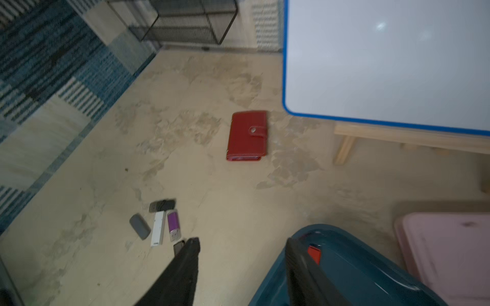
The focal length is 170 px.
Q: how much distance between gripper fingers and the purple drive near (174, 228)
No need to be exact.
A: About 0.27 metres
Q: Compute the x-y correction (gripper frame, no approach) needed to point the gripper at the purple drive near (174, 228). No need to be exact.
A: 0.13 metres left / 0.17 metres down
